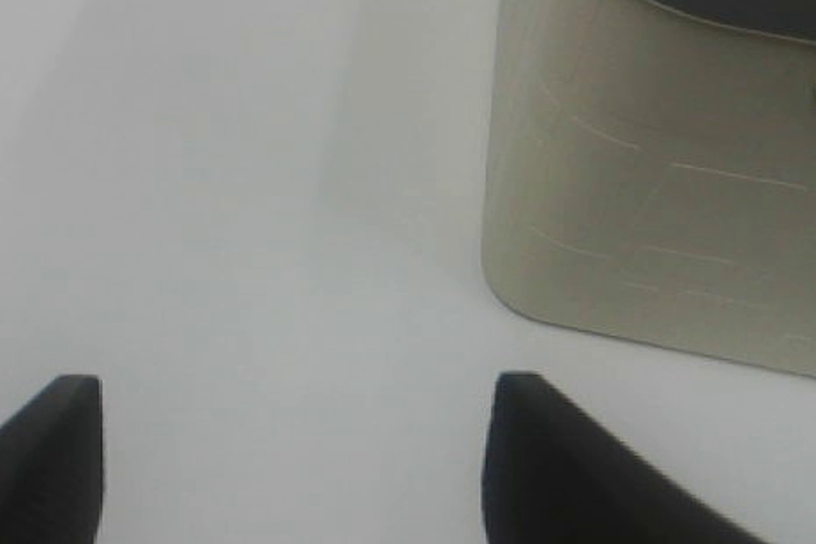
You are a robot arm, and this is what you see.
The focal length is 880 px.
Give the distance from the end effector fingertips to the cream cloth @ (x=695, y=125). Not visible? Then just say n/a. n/a
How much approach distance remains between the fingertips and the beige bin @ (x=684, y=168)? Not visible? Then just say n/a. 18.3 cm
